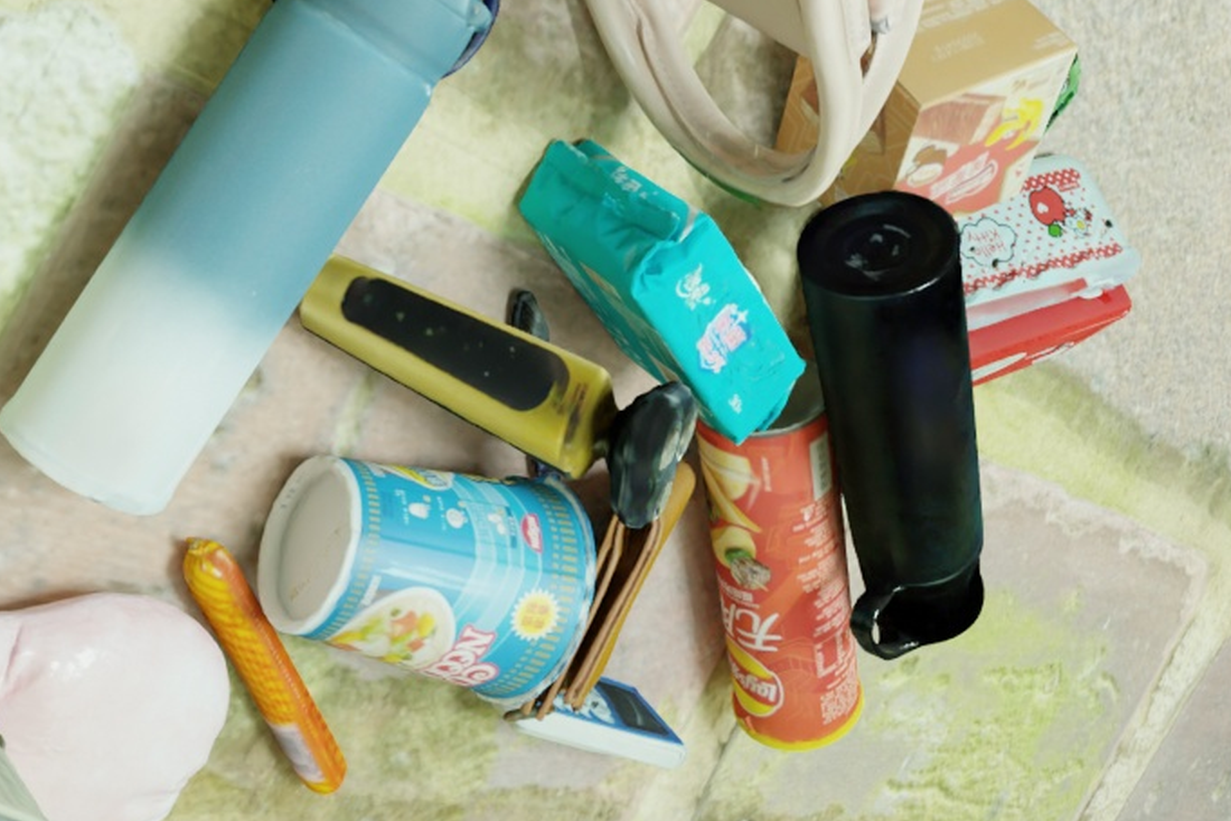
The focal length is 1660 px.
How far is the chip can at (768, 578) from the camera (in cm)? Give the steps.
Edge pixels: (798, 377), (850, 727)
Physical size across the line of sight ≈ 17.9 cm
Apparent size = √((850 - 798)² + (727 - 377)²) = 354 px
Distance = focal length × physical size / apparent size = 1660 × 17.9 / 354 = 83.9 cm
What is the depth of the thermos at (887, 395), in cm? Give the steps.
Edge pixels: (869, 193), (935, 644)
Physical size across the line of sight ≈ 20.7 cm
Apparent size = √((935 - 869)² + (644 - 193)²) = 456 px
Distance = focal length × physical size / apparent size = 1660 × 20.7 / 456 = 75.4 cm
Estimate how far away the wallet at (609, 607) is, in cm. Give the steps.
Edge pixels: (680, 463), (555, 709)
Physical size across the line of sight ≈ 12.4 cm
Apparent size = √((680 - 555)² + (709 - 463)²) = 276 px
Distance = focal length × physical size / apparent size = 1660 × 12.4 / 276 = 74.6 cm
